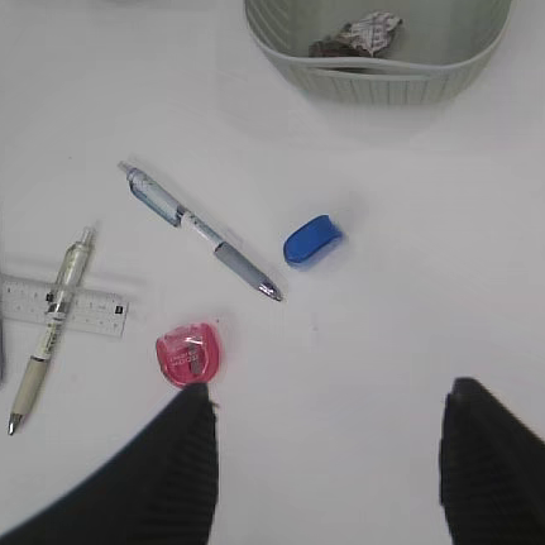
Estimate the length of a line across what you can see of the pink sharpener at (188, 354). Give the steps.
Actual span: about 4.1 cm
Opposite edges: (159, 361), (222, 348)
Span in pixels = sqrt((222 - 159)^2 + (361 - 348)^2) = 64 px
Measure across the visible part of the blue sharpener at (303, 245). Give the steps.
Actual span: about 4.0 cm
Opposite edges: (284, 260), (335, 224)
Span in pixels = sqrt((335 - 284)^2 + (260 - 224)^2) = 62 px
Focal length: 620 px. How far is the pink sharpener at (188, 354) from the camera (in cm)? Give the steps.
Depth = focal length * actual span / span in pixels = 620 * 4.1 / 64 = 39.7 cm
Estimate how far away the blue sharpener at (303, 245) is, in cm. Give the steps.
Depth = focal length * actual span / span in pixels = 620 * 4.0 / 62 = 40.0 cm
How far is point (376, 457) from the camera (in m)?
0.404
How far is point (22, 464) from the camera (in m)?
0.429
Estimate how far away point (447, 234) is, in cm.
41.4
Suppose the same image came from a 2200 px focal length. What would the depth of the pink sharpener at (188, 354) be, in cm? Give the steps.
Depth = focal length * actual span / span in pixels = 2200 * 4.1 / 64 = 140.9 cm
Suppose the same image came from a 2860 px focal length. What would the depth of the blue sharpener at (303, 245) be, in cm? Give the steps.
Depth = focal length * actual span / span in pixels = 2860 * 4.0 / 62 = 184.5 cm
